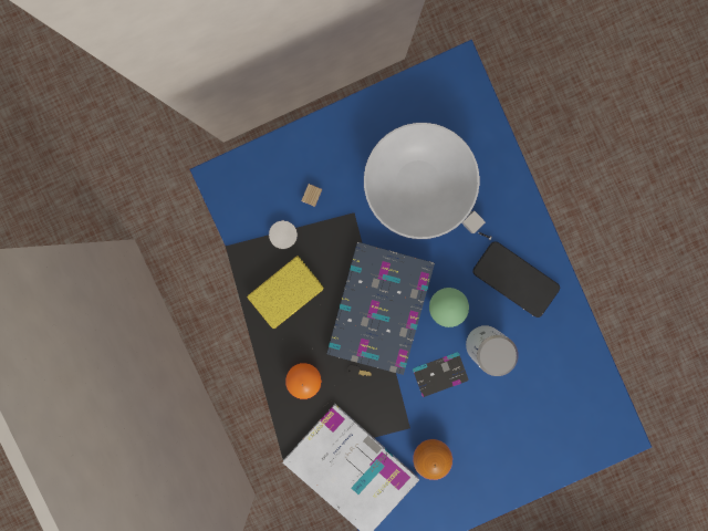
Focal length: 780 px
closer to camera: the bowl at [422, 180] or the point at [233, 305]? Tell me briefly.
Should be the bowl at [422, 180].
distance camera the book at [379, 308]
(in m) Tell me briefly.
Looks like 1.32 m.
Depth estimate for the phone at [516, 279], please. (in m) Answer in a sentence.
That's 1.34 m.
The cube at [472, 221] — depth in m? Tell me briefly.
Around 1.31 m.
